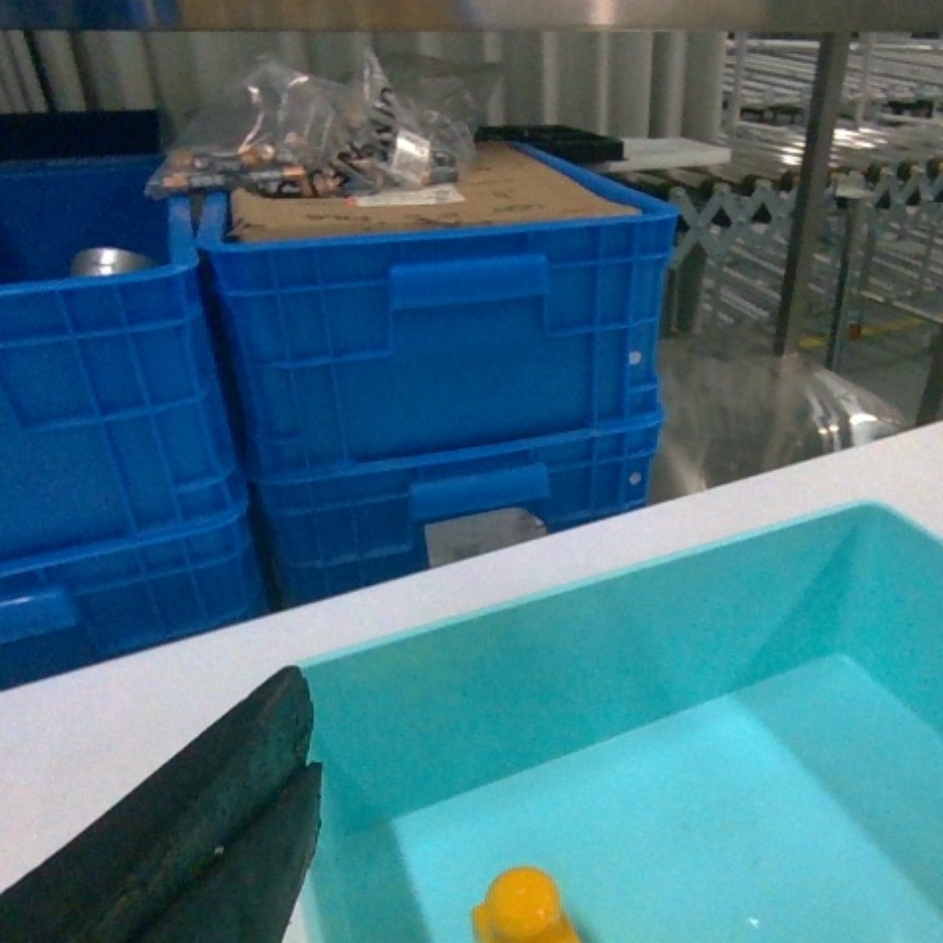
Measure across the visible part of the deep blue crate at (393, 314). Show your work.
Real span ≈ 29.9 cm
Edges: (230, 339), (662, 274)
Span in the image = √((662 − 230)² + (339 − 274)²) = 437 px
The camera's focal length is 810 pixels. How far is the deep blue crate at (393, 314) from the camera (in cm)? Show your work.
Depth = focal length × real span ÷ span in the image = 810 × 29.9 ÷ 437 = 55.4 cm
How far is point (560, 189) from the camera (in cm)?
68.9
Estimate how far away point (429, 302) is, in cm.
51.2
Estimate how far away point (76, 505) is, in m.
0.47
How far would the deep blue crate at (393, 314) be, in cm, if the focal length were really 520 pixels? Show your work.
Depth = focal length × real span ÷ span in the image = 520 × 29.9 ÷ 437 = 35.6 cm
